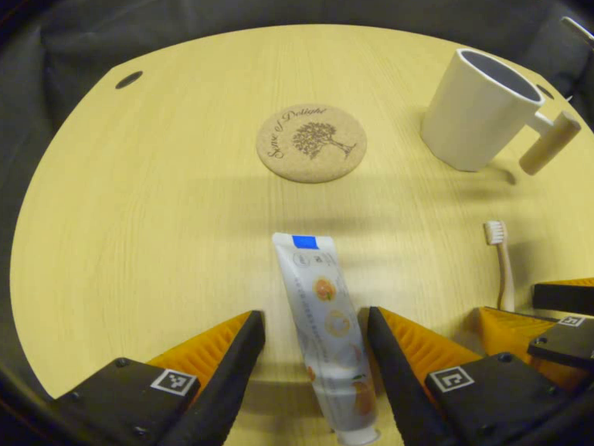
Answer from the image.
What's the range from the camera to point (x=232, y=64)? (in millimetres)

The estimated depth of point (x=232, y=64) from the camera is 275 millimetres.

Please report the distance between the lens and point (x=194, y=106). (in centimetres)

Point (x=194, y=106) has a depth from the camera of 24.2 centimetres.

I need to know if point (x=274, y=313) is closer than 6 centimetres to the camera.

no

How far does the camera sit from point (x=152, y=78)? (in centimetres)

The z-distance from the camera to point (x=152, y=78) is 28.4 centimetres.

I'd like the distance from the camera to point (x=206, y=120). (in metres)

From the viewpoint of this photo, point (x=206, y=120) is 0.230 metres away.

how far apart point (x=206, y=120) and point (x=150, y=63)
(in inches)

Taking depth into account, point (x=206, y=120) and point (x=150, y=63) are 12.2 inches apart.

